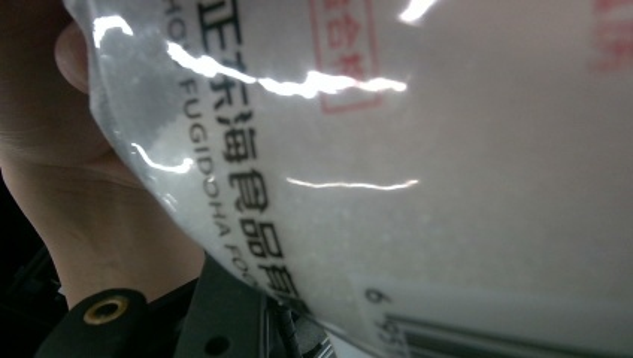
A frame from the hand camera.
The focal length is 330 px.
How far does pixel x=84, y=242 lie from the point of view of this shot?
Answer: 14.1 centimeters.
